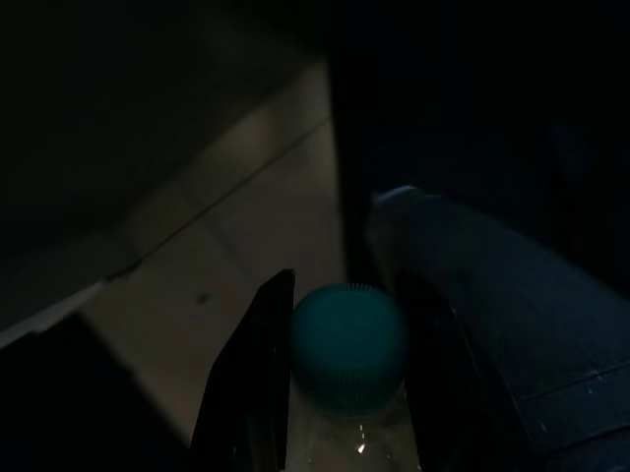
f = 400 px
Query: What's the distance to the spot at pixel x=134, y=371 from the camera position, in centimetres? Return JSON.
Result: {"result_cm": 70.1}
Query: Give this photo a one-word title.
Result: Dimness
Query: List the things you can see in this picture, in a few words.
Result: Capped bottle, dark gripper fingers, tiled floor
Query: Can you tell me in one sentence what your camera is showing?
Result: In a very dark scene, a clear bottle with a teal ribbed cap sits between two black gripper fingers, with a dim tiled floor and shadowy shapes around it.
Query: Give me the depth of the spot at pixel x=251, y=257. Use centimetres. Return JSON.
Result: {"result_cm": 64.4}
